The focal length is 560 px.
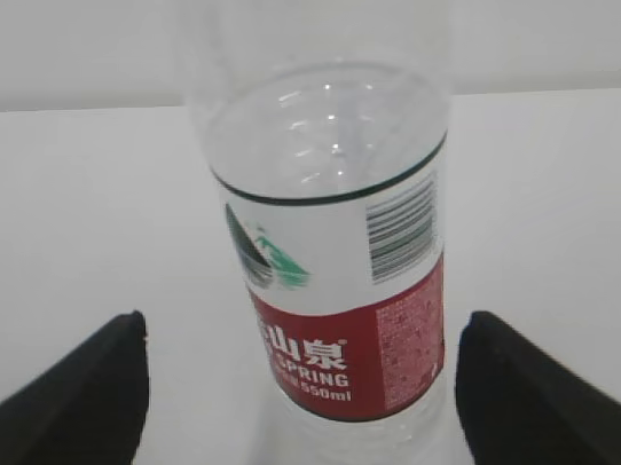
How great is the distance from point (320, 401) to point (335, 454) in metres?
0.035

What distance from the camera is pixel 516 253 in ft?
0.903

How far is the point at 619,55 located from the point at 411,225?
0.329 meters

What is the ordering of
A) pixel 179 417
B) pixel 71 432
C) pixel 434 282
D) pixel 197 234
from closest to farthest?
pixel 71 432 < pixel 434 282 < pixel 179 417 < pixel 197 234

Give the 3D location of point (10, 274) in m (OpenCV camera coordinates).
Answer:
(-0.165, 0.023, 0.311)

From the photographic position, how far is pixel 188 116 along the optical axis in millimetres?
423

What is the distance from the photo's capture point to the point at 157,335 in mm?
265

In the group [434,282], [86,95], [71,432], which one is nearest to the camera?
[71,432]

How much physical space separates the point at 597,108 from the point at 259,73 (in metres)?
0.234

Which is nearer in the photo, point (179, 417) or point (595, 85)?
point (179, 417)

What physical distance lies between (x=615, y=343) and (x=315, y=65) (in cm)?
27.6

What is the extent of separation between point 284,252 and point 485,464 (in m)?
0.062

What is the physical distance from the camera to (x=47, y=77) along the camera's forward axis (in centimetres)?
44.7

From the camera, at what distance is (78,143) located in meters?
0.411

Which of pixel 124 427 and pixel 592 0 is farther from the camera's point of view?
pixel 592 0

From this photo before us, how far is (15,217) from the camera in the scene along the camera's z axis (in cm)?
35.1

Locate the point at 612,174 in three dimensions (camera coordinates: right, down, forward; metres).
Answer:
(0.165, -0.032, 0.311)

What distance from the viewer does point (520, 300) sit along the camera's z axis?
25.4cm

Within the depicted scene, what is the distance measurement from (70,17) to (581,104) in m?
0.363

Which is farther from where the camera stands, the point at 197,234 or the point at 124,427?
the point at 197,234

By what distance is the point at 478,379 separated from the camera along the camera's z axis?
0.103 m

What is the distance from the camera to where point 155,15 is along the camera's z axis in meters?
0.401

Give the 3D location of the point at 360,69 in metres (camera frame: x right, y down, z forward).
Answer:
(0.037, -0.121, 0.413)
